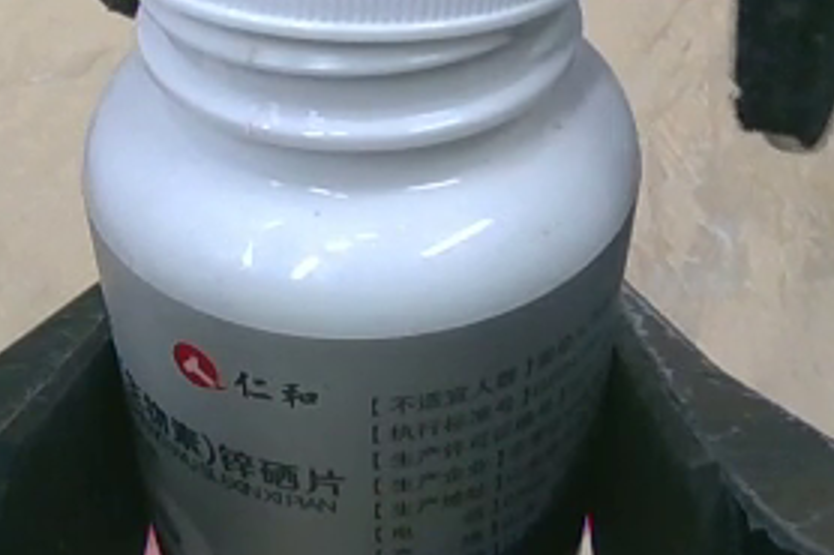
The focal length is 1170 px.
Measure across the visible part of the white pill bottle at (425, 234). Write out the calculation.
Physical span ≈ 4.5 cm
Edges: (94, 234), (628, 234)
Span in the image = 628 - 94 = 534 px
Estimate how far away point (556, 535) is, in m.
0.119
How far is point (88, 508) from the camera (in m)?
0.111
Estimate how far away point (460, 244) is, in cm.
9.0
